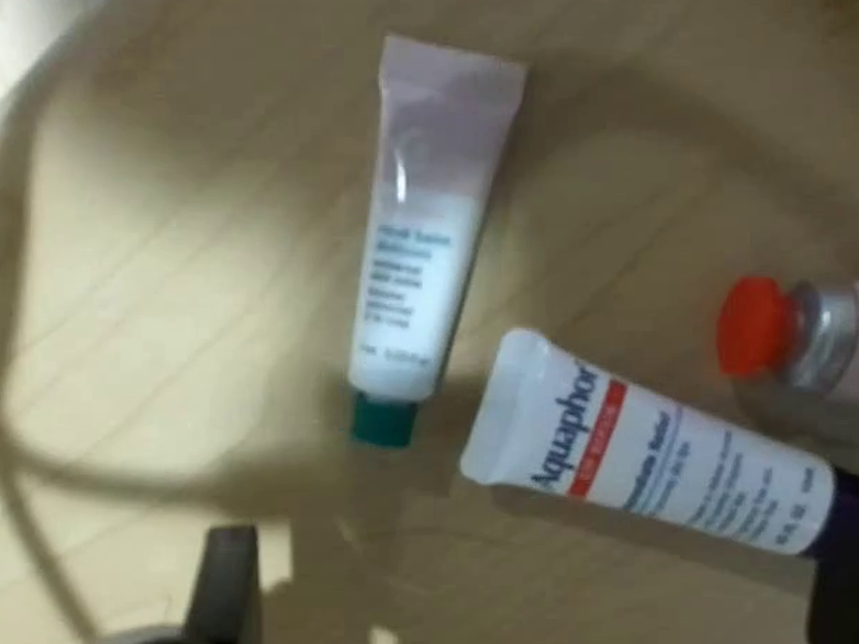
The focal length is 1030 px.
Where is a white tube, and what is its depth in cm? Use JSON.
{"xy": [428, 240], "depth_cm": 18.0}
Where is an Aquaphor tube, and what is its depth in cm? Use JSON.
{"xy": [666, 454], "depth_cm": 18.0}
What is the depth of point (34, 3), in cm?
24.8
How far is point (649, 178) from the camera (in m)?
0.180
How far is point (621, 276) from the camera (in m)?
0.186
